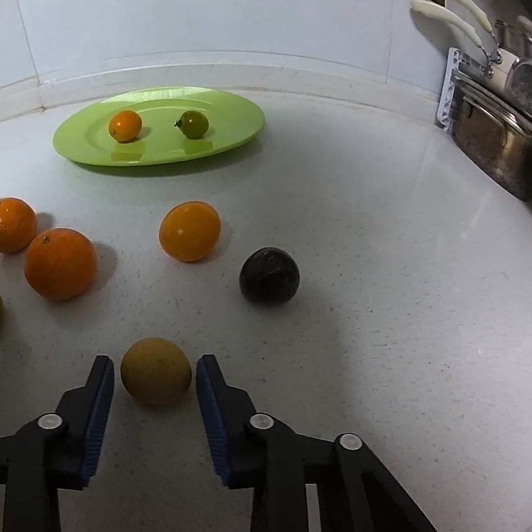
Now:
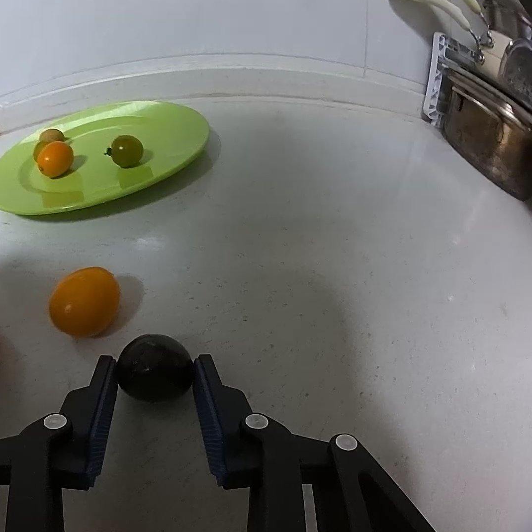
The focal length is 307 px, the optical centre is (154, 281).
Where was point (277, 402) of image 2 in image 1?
[351, 316]
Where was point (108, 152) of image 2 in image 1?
[178, 124]
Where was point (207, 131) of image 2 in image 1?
[262, 117]
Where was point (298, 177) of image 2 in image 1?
[338, 160]
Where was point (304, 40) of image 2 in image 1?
[335, 47]
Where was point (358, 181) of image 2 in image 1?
[386, 168]
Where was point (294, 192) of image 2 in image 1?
[337, 171]
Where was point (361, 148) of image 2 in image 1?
[385, 144]
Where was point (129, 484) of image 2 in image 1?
[245, 385]
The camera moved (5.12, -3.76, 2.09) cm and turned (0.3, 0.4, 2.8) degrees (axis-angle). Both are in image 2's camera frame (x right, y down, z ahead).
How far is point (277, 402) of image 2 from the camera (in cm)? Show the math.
In image 1: (351, 316)
Lens distortion: too large to triangulate
Depth by eye ~ 11.7 cm
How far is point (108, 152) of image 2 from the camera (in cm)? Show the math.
In image 1: (178, 124)
Lens distortion: too large to triangulate
Depth by eye ~ 23.6 cm
